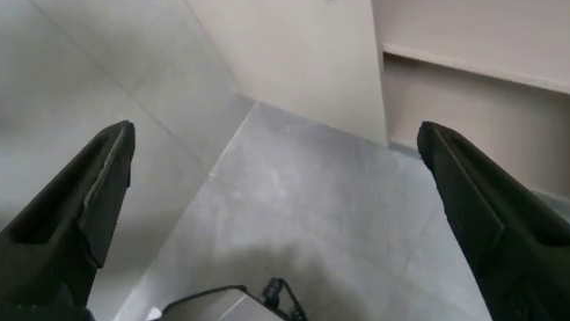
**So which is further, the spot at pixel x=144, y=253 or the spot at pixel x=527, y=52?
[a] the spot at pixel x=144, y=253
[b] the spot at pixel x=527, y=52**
[a]

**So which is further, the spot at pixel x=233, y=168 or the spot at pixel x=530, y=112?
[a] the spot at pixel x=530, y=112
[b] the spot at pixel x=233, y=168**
[b]

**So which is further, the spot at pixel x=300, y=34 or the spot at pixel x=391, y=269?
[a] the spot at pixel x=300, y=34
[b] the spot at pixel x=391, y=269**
[b]

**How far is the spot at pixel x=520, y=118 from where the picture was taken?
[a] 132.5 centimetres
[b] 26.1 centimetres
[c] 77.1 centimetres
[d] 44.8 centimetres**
[c]

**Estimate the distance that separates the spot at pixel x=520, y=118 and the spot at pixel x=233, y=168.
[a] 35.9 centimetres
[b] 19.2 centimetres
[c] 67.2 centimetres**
[c]

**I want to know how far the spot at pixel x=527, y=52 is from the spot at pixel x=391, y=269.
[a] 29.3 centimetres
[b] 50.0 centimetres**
[b]

